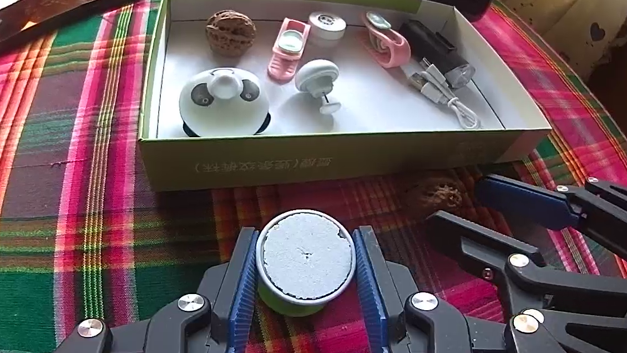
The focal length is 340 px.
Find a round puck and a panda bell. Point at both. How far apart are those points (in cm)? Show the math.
Round puck: at (306, 261), depth ≈ 10.1 cm
Panda bell: at (222, 103), depth ≈ 15.9 cm
Offset in the image plane ≈ 6.9 cm
Depth offset = 15.9 - 10.1 = 5.8 cm
Distance = sqrt(offset in the image plane^2 + depth offset^2) = sqrt(6.9^2 + 5.8^2) = 9.0 cm
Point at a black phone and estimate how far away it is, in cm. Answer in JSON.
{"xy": [78, 0], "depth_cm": 21.2}
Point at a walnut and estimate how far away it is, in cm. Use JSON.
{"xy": [433, 197], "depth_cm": 14.7}
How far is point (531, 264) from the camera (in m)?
0.09
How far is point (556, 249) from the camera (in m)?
0.17
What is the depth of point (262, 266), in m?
0.10
